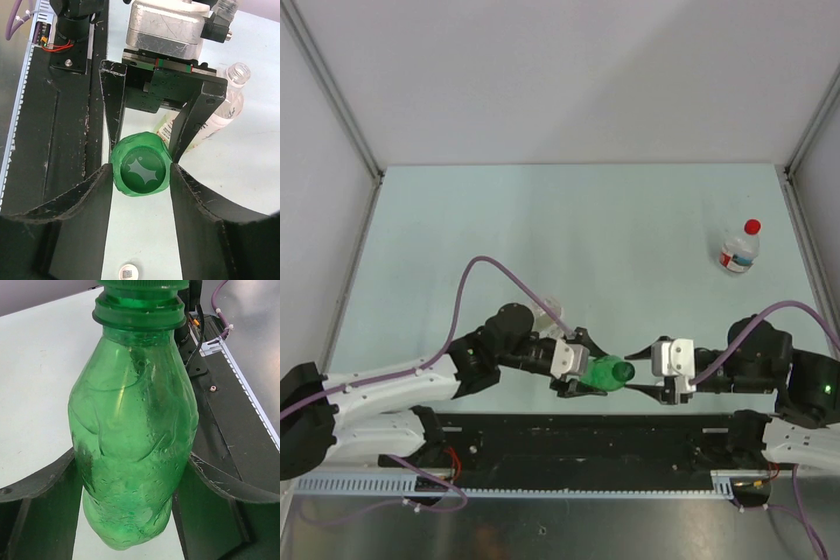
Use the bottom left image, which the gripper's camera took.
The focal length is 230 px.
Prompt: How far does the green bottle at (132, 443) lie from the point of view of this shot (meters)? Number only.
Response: 0.090

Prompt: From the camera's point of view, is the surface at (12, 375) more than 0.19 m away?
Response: Yes.

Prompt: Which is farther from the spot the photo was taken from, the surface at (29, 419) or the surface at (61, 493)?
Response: surface at (29, 419)

